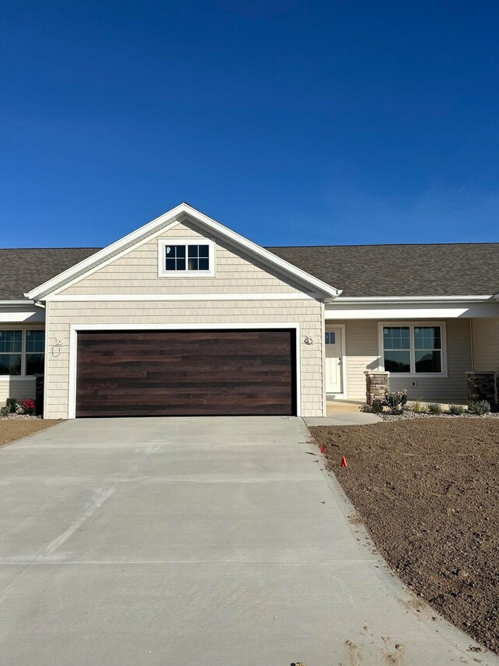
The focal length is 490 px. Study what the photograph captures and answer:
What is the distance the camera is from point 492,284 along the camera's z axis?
1447 centimetres

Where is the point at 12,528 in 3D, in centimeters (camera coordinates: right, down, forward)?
(-233, 191, 475)

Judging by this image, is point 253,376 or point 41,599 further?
point 253,376

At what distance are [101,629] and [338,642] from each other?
4.84 ft

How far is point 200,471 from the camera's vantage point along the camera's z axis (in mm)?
6805

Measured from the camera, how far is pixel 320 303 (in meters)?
12.3

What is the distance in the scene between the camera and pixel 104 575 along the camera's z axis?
149 inches

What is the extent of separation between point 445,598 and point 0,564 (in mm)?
3451

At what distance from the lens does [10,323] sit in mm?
15002

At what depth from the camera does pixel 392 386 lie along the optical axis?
1536cm

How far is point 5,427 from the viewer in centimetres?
1091

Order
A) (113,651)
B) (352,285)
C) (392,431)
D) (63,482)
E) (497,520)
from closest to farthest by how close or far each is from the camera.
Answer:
(113,651), (497,520), (63,482), (392,431), (352,285)

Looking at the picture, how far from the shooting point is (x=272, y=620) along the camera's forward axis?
124 inches

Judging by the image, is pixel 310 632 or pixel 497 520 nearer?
pixel 310 632

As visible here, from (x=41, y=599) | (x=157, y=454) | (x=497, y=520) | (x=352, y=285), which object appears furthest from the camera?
(x=352, y=285)

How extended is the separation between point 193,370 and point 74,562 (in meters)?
8.23

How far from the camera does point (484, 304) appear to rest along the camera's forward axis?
13.8 meters

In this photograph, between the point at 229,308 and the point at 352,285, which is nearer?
the point at 229,308

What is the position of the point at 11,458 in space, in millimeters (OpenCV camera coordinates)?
(-3788, 1994, 7717)

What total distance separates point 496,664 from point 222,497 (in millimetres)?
3425

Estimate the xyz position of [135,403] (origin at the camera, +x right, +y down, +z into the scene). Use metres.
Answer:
(-2.84, 1.75, 12.06)

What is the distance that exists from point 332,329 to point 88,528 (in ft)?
39.3

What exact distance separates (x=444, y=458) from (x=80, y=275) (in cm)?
933
